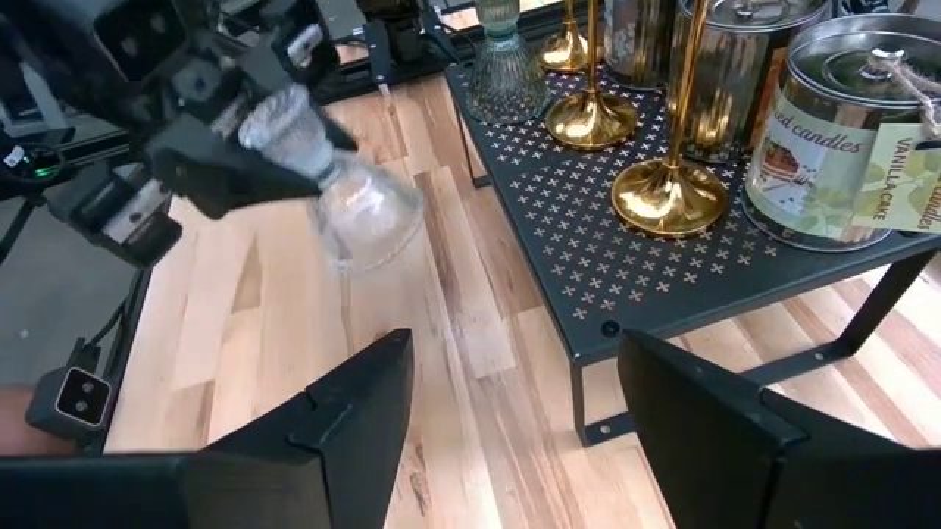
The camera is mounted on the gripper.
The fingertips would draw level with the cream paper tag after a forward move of 4.2 inches.
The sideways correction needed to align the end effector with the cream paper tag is 6.8 inches to the right.
